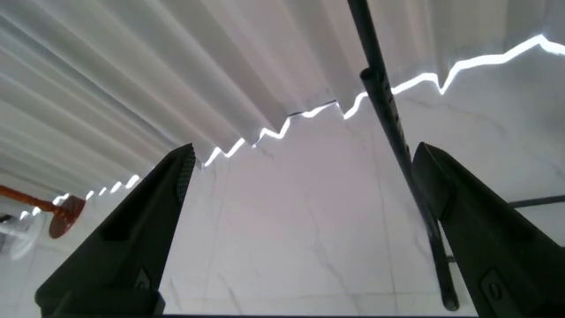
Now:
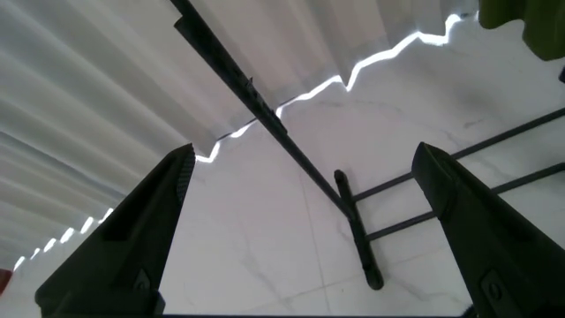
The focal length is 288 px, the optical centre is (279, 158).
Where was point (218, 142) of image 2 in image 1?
[288, 119]
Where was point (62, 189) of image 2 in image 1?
[135, 142]
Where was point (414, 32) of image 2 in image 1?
[536, 37]
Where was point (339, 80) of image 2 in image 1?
[433, 79]
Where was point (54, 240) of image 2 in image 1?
[120, 184]
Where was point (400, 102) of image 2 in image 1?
[502, 119]
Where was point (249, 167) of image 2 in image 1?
[321, 153]
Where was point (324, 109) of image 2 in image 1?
[410, 107]
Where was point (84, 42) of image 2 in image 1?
[183, 9]
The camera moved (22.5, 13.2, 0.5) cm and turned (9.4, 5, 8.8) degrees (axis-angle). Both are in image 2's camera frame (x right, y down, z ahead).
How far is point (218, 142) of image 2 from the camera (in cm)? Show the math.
Match in image 1: (288, 119)
Lens distortion: small
Without the rotation = (288, 119) rotated by (-9.4, -5, -8.8) degrees = (261, 167)
Shift in x = 261 − 218 = 43 px
Pixels from centre = 261 − 279 = -18 px
Depth = (focal length × move right − pixels from centre × move ahead) / shift = (288 × 22.5 − (-18) × 0.5) / 43 = (6480 − (-9)) / 43 = 6489 / 43 = 150.9 cm
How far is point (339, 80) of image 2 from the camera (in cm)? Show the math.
Match in image 1: (433, 79)
Lens distortion: small
Without the rotation = (433, 79) rotated by (-9.4, -5, -8.8) degrees = (388, 111)
Shift in x = 388 − 339 = 49 px
Pixels from centre = 388 − 279 = 109 px
Depth = (focal length × move right − pixels from centre × move ahead) / shift = (288 × 22.5 − 109 × 0.5) / 49 = (6480 − 54.5) / 49 = 6425.5 / 49 = 131.1 cm
